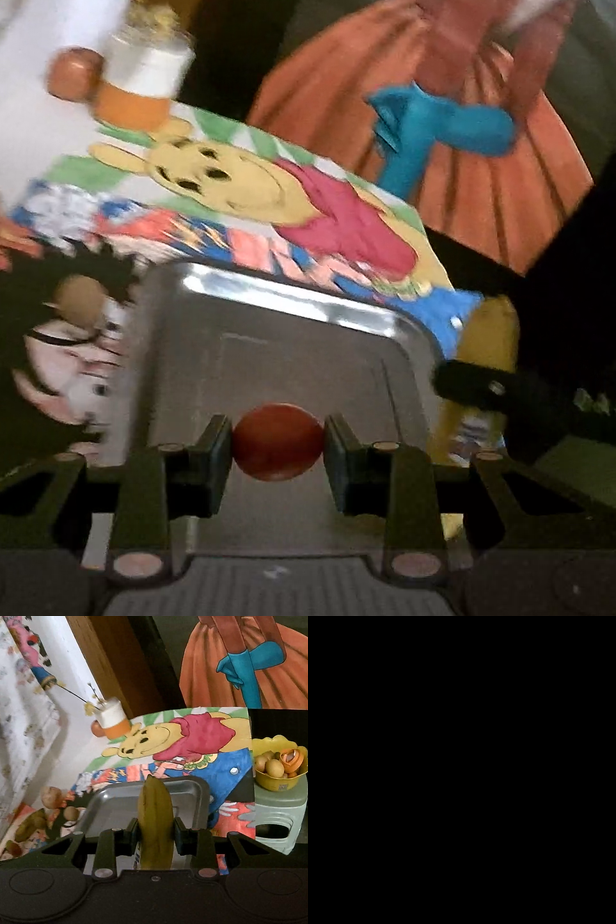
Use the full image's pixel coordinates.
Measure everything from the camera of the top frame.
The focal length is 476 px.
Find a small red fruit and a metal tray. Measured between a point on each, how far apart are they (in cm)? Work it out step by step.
Small red fruit: pixel (279, 440), depth ≈ 14.4 cm
Metal tray: pixel (292, 311), depth ≈ 32.1 cm
Gap across the image ≈ 4.2 cm
Depth gap = 32.1 − 14.4 = 17.7 cm
Distance = √(gap across the image² + depth gap²) = √(4.2² + 17.7²) = 18.2 cm
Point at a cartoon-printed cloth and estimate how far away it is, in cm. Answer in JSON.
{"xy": [209, 170], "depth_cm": 44.4}
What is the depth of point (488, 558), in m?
0.056
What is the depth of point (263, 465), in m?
0.144
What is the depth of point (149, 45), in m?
0.382
